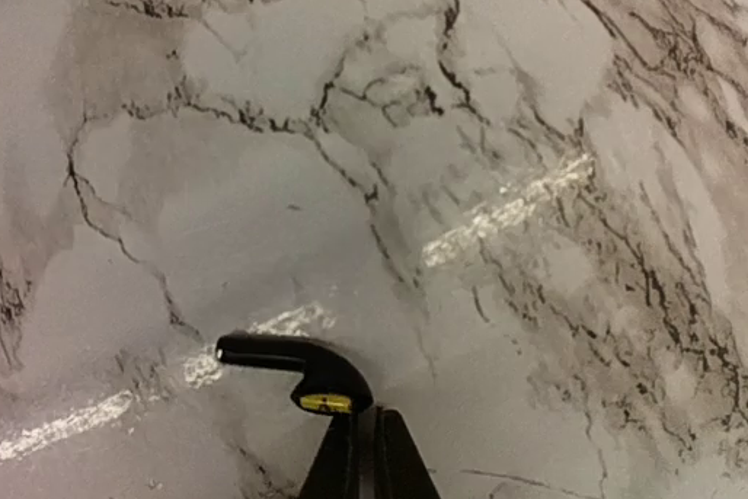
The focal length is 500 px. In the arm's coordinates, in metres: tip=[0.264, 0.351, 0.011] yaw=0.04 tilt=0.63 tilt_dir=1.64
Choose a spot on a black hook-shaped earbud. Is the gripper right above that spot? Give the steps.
Black hook-shaped earbud: pixel (291, 364)
Where the gripper would land: (368, 431)
Offset right in the picture ≈ -0.015 m
Offset up in the picture ≈ 0.015 m
Picture right, in the arm's axes = (cos(yaw), sin(yaw)) = (cos(0.04), sin(0.04)) = (0.999, 0.040)
Picture up, in the arm's axes = (-sin(yaw), cos(yaw)) = (-0.040, 0.999)
Move = offset right × picture right + offset up × picture up = -0.015 × (0.999, 0.040) + 0.015 × (-0.040, 0.999) = (-0.016, 0.014) m
Target = tip + move = (0.264, 0.351) + (-0.016, 0.014) = (0.248, 0.365) m
Length of the move = √((-0.016)² + 0.014²) = 0.021 m
Lined up (within 0.02 m)? 0.021 ≥ 0.02, so no
